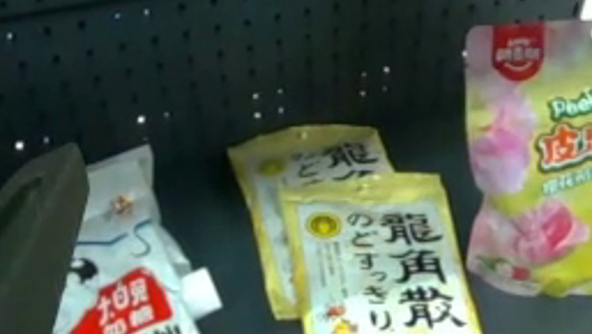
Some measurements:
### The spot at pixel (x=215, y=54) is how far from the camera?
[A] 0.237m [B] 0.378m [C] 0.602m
[C] 0.602m

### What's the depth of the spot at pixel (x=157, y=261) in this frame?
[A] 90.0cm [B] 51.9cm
[B] 51.9cm

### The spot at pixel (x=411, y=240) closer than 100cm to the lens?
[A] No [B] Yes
[B] Yes

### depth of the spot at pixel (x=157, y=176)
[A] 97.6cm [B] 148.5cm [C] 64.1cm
[C] 64.1cm

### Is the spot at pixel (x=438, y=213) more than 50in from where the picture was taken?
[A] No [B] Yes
[A] No

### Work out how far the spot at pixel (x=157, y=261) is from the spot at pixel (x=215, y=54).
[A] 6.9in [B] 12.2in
[A] 6.9in

